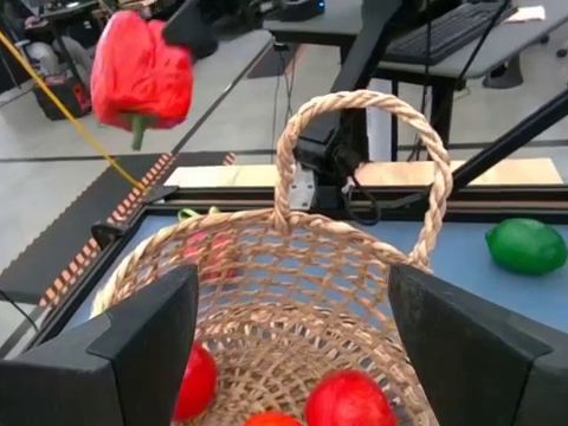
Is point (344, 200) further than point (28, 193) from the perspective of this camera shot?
No

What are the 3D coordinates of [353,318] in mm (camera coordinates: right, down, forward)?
(71, 110, 404)

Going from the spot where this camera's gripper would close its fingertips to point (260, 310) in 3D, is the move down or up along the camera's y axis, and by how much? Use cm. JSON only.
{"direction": "down", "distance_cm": 9.4}

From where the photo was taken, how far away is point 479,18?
1.089 m

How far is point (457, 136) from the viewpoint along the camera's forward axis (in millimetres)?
2377

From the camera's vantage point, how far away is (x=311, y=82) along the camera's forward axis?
335.6 centimetres

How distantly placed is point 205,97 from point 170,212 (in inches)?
123.32

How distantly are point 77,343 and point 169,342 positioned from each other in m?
0.023

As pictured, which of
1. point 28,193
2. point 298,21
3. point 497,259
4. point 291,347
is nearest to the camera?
point 291,347

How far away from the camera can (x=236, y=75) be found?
4031 mm

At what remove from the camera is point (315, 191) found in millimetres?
661

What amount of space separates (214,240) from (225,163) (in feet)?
7.447

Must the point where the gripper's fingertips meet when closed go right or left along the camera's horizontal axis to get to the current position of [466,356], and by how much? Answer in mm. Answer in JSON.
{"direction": "right", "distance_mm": 32}

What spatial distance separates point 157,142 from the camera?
3.013 m

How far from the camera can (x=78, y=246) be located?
81.60 inches

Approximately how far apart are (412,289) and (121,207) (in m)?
2.469

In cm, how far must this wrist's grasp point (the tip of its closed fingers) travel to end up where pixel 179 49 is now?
23.0

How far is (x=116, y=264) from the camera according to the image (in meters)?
0.650

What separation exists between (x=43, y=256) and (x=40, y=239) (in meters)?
0.190

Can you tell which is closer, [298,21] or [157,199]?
[157,199]

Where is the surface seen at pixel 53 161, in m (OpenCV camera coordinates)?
(-1.947, -0.436, 3.095)

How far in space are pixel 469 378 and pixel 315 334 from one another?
1.219ft

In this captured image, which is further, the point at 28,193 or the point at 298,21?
the point at 28,193

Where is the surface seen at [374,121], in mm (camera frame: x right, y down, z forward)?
(429, -440, 1874)

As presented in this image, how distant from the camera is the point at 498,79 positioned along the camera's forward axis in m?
2.848

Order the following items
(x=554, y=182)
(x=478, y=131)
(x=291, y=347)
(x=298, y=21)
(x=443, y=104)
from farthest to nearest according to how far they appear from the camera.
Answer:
(x=478, y=131) → (x=443, y=104) → (x=298, y=21) → (x=554, y=182) → (x=291, y=347)

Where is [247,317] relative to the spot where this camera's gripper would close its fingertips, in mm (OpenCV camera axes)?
(-46, 103, 338)
